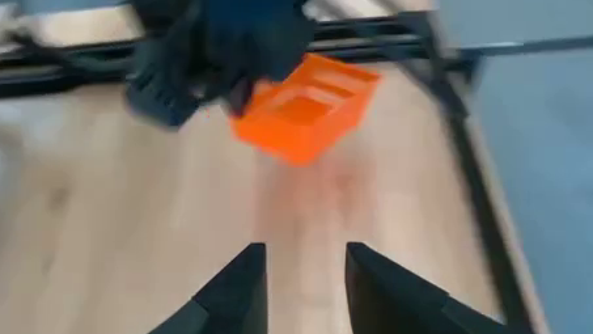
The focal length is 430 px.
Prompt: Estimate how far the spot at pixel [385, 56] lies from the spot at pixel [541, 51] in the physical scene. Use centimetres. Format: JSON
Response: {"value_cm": 134.4}

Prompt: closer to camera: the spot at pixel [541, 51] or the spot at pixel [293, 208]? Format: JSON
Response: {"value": "spot at pixel [293, 208]"}

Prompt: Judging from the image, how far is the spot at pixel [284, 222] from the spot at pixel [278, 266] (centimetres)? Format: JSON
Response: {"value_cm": 5.4}

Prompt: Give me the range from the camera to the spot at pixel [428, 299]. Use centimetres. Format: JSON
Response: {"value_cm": 7.2}

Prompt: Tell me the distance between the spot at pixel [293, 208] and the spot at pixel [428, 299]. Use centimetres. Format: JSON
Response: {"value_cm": 41.5}

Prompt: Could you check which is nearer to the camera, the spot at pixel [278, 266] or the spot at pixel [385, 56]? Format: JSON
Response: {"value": "spot at pixel [278, 266]"}

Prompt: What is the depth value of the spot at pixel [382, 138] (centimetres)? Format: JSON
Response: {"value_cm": 53.2}

